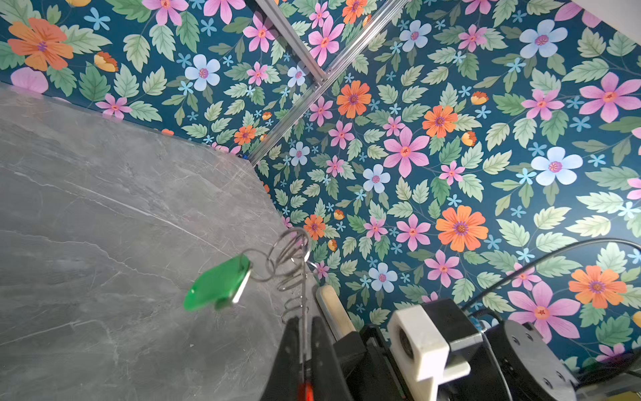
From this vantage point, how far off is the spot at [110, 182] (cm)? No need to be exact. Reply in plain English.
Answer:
The spot at [110, 182] lies at roughly 40 cm from the camera.
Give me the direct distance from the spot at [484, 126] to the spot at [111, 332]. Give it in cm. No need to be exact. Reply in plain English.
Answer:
The vector from the spot at [484, 126] to the spot at [111, 332] has a length of 86 cm.
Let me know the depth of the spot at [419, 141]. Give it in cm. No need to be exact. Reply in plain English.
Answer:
The spot at [419, 141] is at a depth of 67 cm.
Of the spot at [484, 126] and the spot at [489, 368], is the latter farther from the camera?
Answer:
no
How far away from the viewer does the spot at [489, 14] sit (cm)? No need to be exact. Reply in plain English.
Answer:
The scene depth at the spot at [489, 14] is 60 cm.
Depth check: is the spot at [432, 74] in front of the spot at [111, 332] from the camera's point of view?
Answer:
no
